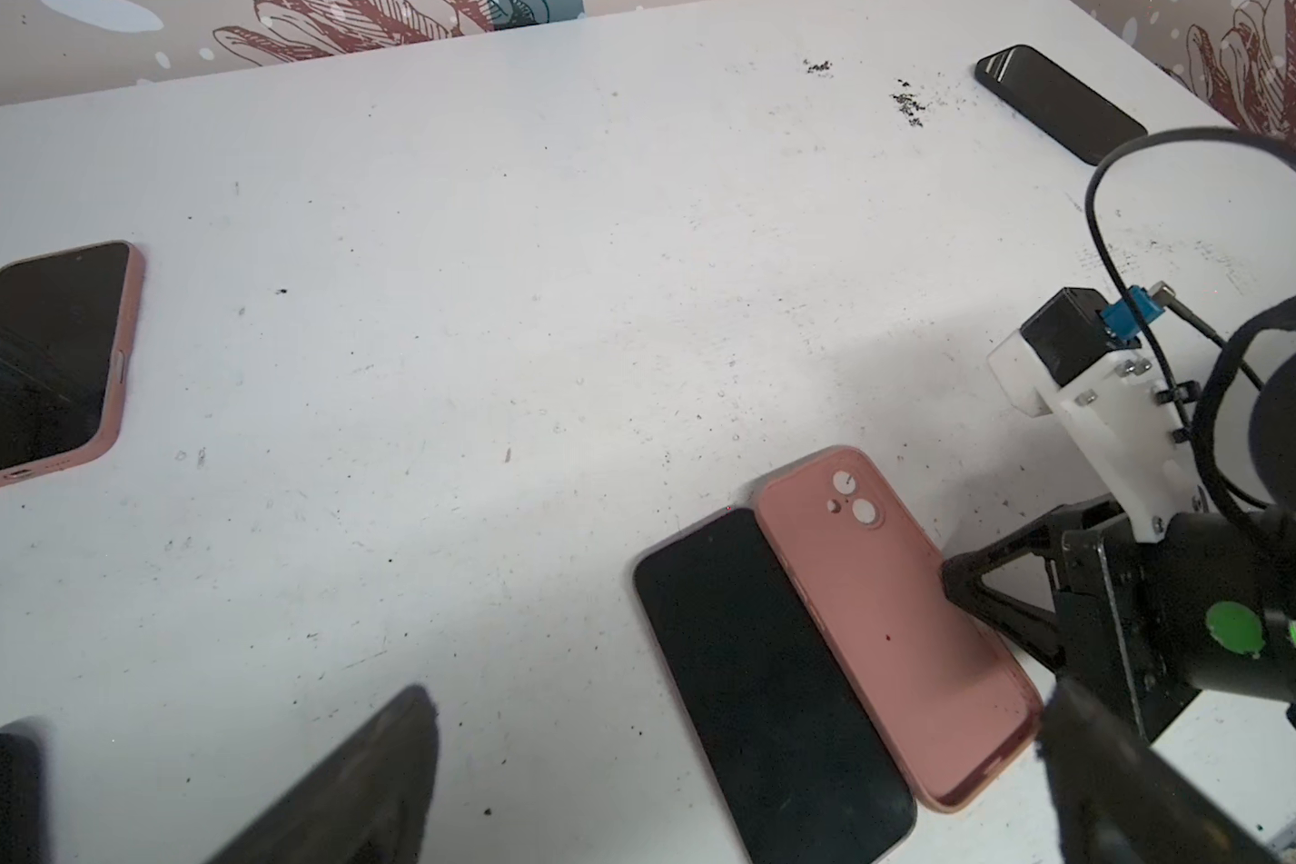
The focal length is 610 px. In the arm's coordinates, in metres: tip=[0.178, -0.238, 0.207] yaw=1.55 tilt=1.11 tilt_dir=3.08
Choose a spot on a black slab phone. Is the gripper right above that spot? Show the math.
Black slab phone: pixel (773, 710)
Spot straight below the gripper: (689, 805)
Error right in the picture ≈ 0.036 m
Error up in the picture ≈ 0.032 m
Picture right, in the arm's axes = (cos(yaw), sin(yaw)) = (cos(1.55), sin(1.55)) = (0.021, 1.000)
Picture up, in the arm's axes = (-sin(yaw), cos(yaw)) = (-1.000, 0.021)
Move = error right · picture right + error up · picture up = 0.036 · (0.021, 1.000) + 0.032 · (-1.000, 0.021) = (-0.031, 0.037) m
Goal = tip + move = (0.178, -0.238) + (-0.031, 0.037) = (0.147, -0.201) m
Distance to move = √((-0.031)² + 0.037²) = 0.048 m
Lined up (within 0.02 m)? 0.048 ≥ 0.02, so no
